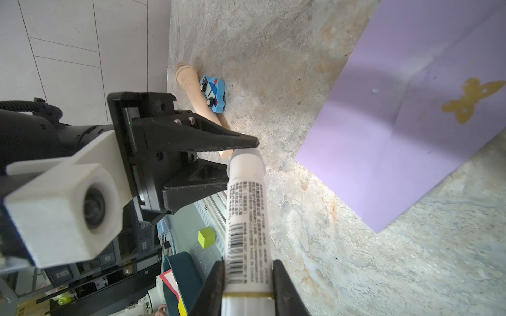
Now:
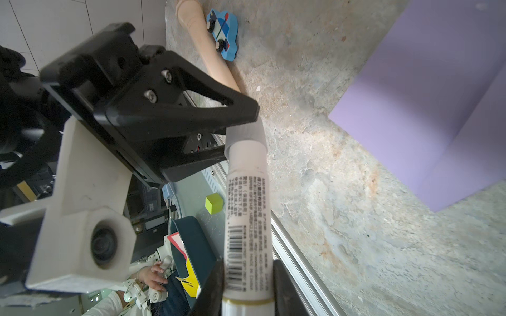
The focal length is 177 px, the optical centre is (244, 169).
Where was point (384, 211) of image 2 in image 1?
[344, 235]
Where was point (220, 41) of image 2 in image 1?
[210, 99]
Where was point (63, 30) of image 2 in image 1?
[79, 88]
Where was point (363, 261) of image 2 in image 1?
[336, 283]
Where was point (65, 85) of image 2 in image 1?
moved
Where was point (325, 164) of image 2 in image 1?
[297, 197]
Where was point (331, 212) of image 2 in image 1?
[306, 239]
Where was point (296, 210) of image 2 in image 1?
[279, 239]
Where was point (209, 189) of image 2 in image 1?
[202, 223]
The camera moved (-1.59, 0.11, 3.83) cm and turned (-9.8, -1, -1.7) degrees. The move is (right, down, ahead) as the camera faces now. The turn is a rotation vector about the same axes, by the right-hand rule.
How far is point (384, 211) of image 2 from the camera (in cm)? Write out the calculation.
Match in image 1: (344, 235)
Lens distortion: small
Without the rotation = (344, 235) rotated by (9.8, 1, 1.7) degrees = (342, 206)
Shift in x = 342 − 384 = -42 px
Pixels from centre = 342 − 244 = 98 px
Depth = (focal length × move right − pixels from centre × move ahead) / shift = (177 × (-1.59) − 98 × 3.83) / (-42) = (-281.43 − 375.34) / (-42) = -656.77 / (-42) = 15.6 cm
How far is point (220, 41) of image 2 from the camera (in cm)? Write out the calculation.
Match in image 1: (210, 99)
Lens distortion: small, but non-square pixels can throw off triangulation
Estimated depth ≈ 26.4 cm
